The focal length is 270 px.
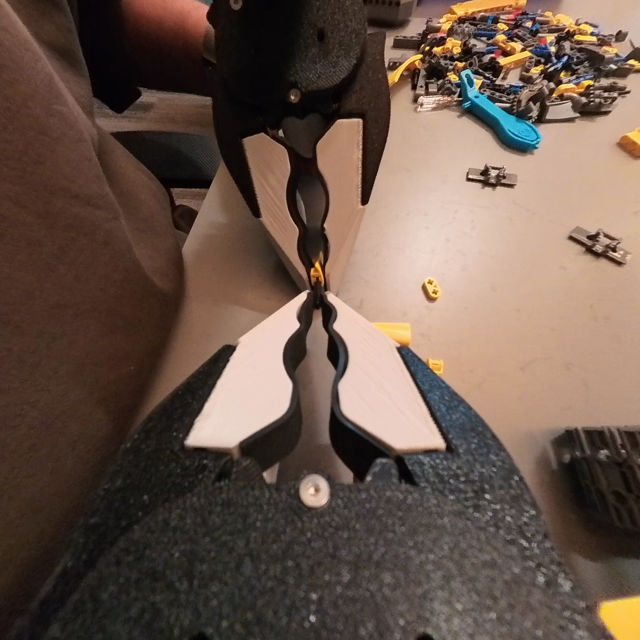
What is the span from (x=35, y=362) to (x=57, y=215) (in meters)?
0.070

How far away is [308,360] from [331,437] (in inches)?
3.43

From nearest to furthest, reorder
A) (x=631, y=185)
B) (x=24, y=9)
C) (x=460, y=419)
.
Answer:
(x=460, y=419) < (x=24, y=9) < (x=631, y=185)

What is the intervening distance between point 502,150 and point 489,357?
0.640 feet

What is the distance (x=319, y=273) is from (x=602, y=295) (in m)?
0.190

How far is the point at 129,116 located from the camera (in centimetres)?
139.4

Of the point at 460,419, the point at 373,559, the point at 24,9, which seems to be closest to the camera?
the point at 373,559

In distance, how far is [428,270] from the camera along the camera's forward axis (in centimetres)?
19.3

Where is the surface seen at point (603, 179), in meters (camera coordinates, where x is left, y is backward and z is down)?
(-0.231, -0.219, -0.115)

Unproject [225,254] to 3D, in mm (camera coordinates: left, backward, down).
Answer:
(73, -206, -51)

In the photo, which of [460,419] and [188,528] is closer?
[188,528]

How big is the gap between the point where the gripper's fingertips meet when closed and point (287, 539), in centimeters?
11.9

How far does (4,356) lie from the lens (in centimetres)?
11.1

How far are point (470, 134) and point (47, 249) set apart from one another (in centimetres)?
32.3

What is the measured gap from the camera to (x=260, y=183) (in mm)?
151

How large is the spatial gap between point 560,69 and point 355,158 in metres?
0.311

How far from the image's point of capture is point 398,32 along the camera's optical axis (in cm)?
32.4

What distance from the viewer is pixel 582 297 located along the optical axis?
0.179m

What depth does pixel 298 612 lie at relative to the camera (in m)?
0.038

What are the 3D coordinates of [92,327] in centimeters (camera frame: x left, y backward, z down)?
(11.8, -13.9, 0.4)

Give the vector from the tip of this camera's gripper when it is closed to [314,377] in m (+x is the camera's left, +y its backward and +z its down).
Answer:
(0.004, -0.013, 0.050)

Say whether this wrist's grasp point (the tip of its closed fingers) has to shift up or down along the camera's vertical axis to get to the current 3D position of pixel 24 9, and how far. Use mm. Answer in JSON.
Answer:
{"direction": "up", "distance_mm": 164}

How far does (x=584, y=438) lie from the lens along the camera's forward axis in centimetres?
12.4

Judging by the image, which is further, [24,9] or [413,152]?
[413,152]

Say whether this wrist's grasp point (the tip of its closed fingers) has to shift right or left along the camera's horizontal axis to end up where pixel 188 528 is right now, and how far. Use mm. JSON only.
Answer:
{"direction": "left", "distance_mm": 23}

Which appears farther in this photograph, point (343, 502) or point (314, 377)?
point (314, 377)

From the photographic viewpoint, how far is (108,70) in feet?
0.838
